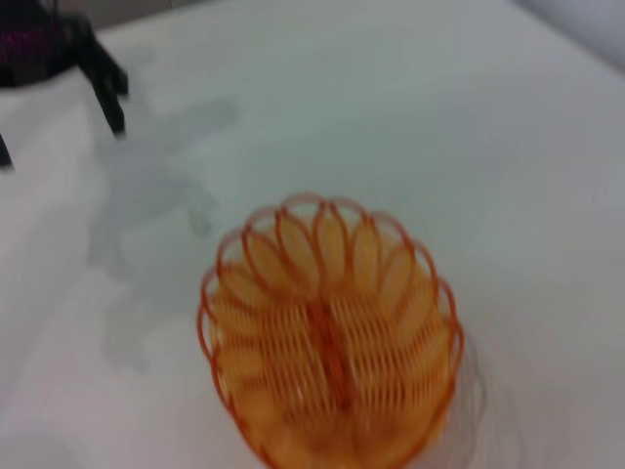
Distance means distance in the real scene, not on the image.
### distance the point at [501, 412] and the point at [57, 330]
Approximately 29.5 cm.

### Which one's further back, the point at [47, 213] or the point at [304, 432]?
Looks like the point at [47, 213].

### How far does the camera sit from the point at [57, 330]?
Roughly 41.2 cm from the viewpoint.

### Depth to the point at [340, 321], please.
I'd say 36.1 cm.

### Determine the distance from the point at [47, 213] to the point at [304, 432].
Straight line: 31.3 cm.

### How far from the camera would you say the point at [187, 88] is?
Roughly 62.0 cm from the viewpoint.

